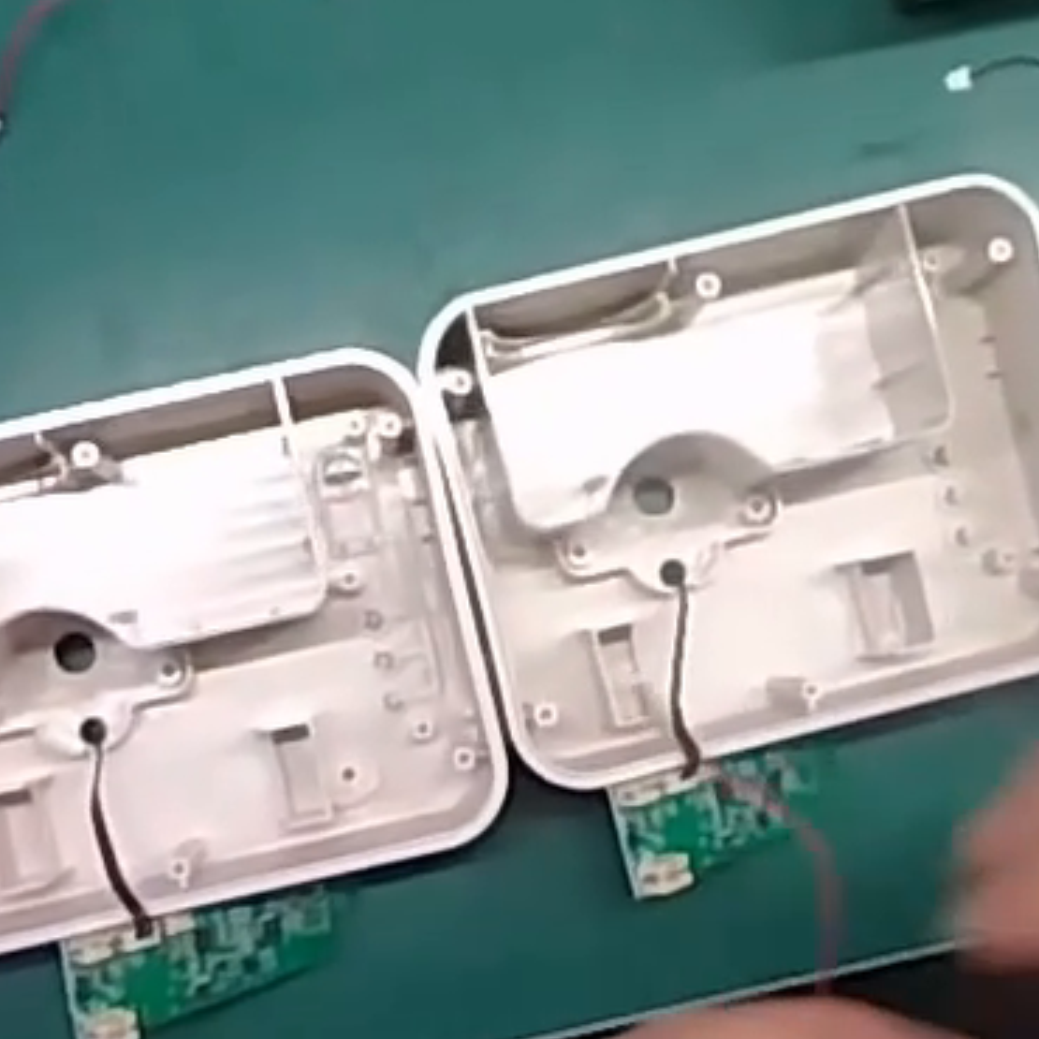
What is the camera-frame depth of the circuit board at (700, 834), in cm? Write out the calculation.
Edge pixels: (615, 830), (816, 780)
Actual size across the view ≈ 4.2 cm
Apparent size = √((816 - 615)² + (830 - 780)²) = 207 px
Focal length ≈ 1710 px
Depth = focal length × actual size / apparent size = 1710 × 4.2 / 207 = 34.7 cm
